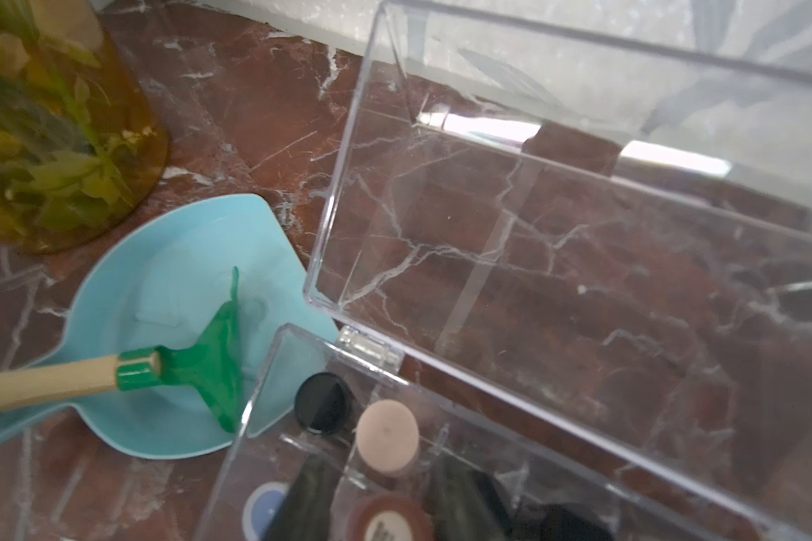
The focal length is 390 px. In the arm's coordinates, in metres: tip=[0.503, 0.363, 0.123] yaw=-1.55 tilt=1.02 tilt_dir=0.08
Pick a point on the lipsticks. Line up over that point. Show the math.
Lipsticks: at (387, 438)
Going straight down, the gripper lands at: (386, 476)
Gap right in the image ≈ 0.000 m
Gap up in the image ≈ 0.009 m
Image right, in the arm's axes = (cos(yaw), sin(yaw)) = (cos(-1.55), sin(-1.55)) = (0.021, -1.000)
Image up, in the arm's axes = (-sin(yaw), cos(yaw)) = (1.000, 0.021)
Move = gap right × image right + gap up × image up = 0.000 × (0.021, -1.000) + 0.009 × (1.000, 0.021) = (0.009, 0.000) m
New position = tip + move = (0.503, 0.363) + (0.009, 0.000) = (0.512, 0.363) m
Length of the move = √(0.009² + 0.000²) = 0.009 m
Lined up to begin with (within 0.02 m)? 0.009 < 0.02, so yes
